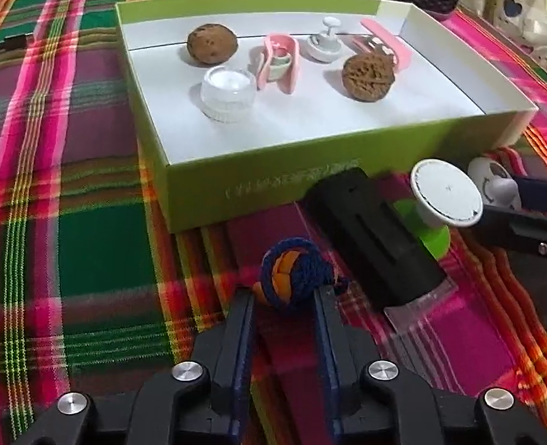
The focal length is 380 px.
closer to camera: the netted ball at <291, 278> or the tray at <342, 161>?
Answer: It's the netted ball.
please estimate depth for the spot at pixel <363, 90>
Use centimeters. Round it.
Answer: About 21 centimeters from the camera.
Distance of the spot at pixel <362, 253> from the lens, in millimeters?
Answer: Looks like 135 millimeters.
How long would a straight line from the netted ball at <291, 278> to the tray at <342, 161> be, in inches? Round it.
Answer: Roughly 2 inches.
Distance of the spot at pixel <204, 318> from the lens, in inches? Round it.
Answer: Its depth is about 5 inches.
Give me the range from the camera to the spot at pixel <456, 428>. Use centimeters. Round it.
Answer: Somewhere near 6 centimeters.
